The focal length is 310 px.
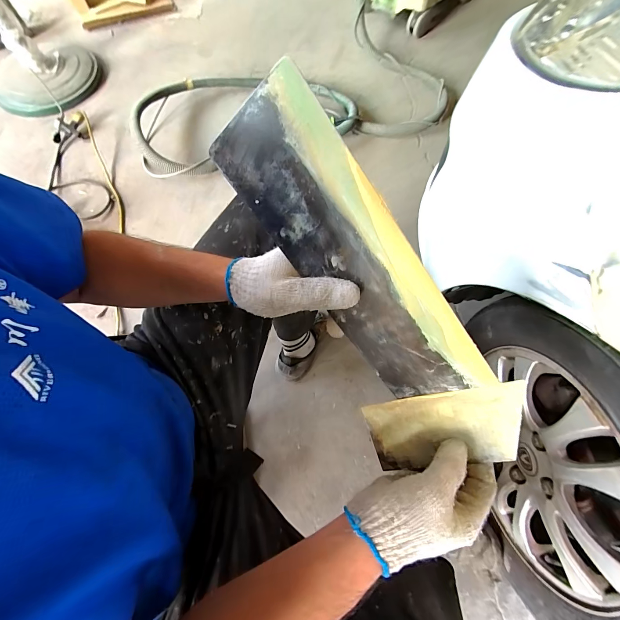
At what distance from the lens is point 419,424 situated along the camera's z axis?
301 millimetres

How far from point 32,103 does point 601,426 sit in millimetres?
1862

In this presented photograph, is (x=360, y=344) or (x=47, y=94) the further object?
(x=47, y=94)

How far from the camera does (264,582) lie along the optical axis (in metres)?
0.269

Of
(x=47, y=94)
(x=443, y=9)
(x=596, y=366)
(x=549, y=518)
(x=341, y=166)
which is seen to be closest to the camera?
(x=341, y=166)

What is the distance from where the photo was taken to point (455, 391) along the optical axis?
0.283m

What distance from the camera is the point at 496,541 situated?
60.1cm

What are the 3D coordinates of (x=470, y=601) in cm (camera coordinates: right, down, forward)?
(34.8, 63.3, 67.0)

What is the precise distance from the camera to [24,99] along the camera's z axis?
1167 mm

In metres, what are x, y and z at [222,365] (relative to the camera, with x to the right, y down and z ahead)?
(-0.122, 0.077, 0.433)

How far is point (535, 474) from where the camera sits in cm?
51.2

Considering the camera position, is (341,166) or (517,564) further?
(517,564)

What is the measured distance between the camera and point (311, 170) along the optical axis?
0.711 feet

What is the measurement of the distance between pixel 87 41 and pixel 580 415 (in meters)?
2.101

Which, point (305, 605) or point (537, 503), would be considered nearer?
point (305, 605)

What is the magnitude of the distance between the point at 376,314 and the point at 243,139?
6.60 inches

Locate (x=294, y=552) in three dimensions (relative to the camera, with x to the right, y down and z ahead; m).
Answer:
(-0.014, 0.220, 0.280)

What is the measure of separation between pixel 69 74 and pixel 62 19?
432 millimetres

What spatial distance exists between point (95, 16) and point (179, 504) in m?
2.065

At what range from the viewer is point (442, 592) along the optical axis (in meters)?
0.453

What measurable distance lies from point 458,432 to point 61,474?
31.0cm

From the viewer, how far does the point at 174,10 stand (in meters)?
1.395

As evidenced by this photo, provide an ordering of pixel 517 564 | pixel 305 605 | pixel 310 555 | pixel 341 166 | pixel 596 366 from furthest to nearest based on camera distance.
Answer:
pixel 517 564 > pixel 596 366 > pixel 310 555 > pixel 305 605 > pixel 341 166
